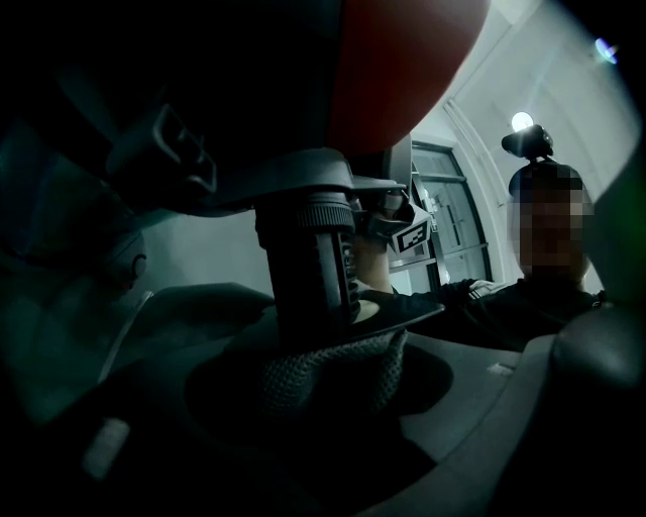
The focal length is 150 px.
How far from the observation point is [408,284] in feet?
7.303

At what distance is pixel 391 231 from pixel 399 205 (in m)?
0.036

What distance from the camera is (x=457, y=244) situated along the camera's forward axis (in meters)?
2.564

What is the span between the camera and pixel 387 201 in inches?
6.80

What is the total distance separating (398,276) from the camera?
7.280 feet

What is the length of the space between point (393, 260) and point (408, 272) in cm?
37.4

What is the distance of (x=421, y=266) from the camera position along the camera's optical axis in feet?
7.607

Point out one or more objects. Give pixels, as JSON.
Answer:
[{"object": "dust bag", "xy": [328, 370]}]

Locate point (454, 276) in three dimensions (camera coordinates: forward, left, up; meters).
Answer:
(2.466, -2.662, -0.403)

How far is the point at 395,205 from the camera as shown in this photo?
0.177m

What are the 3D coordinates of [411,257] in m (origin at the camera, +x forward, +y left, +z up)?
(2.234, -1.439, -0.032)

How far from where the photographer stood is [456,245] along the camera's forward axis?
8.376ft

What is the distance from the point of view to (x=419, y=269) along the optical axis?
2299 millimetres

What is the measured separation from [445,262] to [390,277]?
1386 millimetres
